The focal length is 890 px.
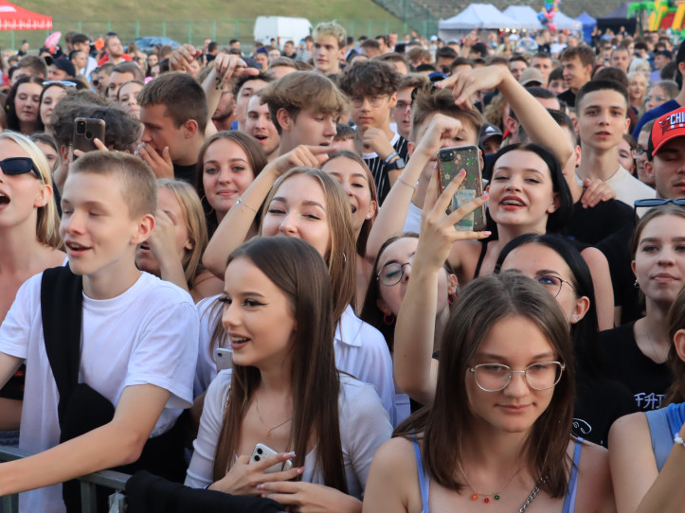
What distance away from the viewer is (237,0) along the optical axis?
179 feet

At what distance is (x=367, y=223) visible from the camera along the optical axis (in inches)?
175

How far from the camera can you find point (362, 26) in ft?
170

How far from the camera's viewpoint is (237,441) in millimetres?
2750

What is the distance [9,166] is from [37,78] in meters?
4.84

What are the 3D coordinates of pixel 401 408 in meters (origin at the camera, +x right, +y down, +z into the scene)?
(0.21, 0.55, 3.24)

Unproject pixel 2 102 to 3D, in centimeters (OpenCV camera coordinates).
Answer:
(-346, -157, 893)

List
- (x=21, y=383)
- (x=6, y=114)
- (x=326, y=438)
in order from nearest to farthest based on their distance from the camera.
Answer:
(x=326, y=438) → (x=21, y=383) → (x=6, y=114)

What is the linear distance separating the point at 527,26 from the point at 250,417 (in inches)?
1757

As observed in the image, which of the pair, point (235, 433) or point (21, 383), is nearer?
point (235, 433)

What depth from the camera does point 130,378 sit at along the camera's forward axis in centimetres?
283

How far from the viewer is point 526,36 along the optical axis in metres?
29.3

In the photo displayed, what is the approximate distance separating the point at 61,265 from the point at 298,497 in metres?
1.59

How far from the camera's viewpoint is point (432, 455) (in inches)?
96.7

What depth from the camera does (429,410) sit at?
8.59ft

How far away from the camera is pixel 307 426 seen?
267 centimetres

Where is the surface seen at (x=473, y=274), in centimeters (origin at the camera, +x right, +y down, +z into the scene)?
(60, 9, 417)

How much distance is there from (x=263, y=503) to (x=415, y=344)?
75 cm

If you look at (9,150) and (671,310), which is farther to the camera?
(9,150)

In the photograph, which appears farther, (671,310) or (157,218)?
(157,218)

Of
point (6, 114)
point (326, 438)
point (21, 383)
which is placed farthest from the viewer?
point (6, 114)

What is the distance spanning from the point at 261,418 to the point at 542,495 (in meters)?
0.87

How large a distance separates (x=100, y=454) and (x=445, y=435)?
1.04 meters
